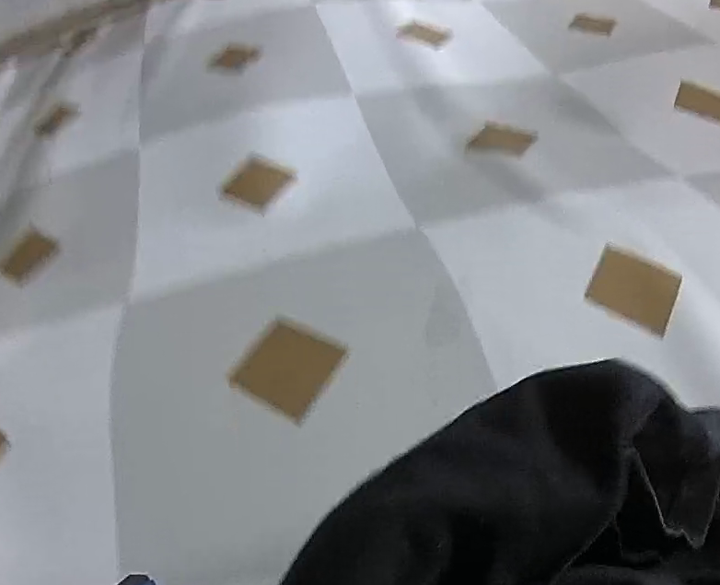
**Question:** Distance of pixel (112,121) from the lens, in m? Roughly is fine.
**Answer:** Around 0.55 meters

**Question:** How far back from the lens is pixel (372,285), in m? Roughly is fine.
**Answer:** Around 0.34 meters

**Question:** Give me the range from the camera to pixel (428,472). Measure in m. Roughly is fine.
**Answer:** Around 0.14 meters

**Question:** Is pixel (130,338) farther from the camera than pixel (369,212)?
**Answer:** No

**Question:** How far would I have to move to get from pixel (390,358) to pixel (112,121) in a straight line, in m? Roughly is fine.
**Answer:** Around 0.38 meters

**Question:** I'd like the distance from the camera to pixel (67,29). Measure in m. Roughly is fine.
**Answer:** Around 1.39 meters

